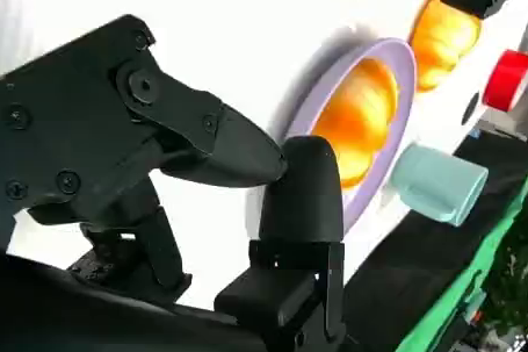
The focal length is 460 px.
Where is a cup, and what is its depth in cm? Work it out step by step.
Location: (435, 182)
Edge pixels: (424, 214), (447, 154)
Apparent size = √((447 − 424)² + (214 − 154)²) = 64 px
Real size ≈ 7.9 cm
Depth = focal length × real size / apparent size = 460 × 7.9 / 64 = 56.8 cm
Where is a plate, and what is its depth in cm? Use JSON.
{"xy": [395, 52], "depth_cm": 35.3}
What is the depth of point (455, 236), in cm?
103.3
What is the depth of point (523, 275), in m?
4.023
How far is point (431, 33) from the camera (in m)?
0.399
